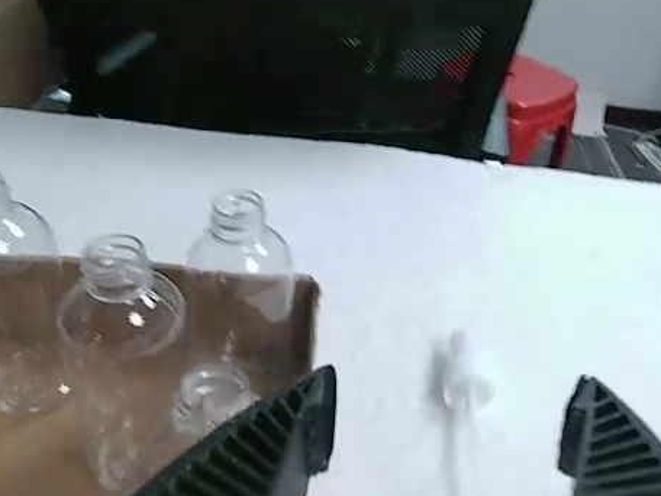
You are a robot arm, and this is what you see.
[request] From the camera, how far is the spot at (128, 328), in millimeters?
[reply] It's roughly 225 millimeters from the lens.
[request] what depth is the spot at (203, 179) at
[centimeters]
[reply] About 49.0 centimeters from the camera.
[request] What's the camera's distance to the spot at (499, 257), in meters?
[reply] It's 0.441 meters away.
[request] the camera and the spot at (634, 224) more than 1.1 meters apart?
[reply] no
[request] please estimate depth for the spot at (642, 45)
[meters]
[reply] I'd say 2.031 meters.
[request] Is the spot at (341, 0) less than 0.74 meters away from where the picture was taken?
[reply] yes
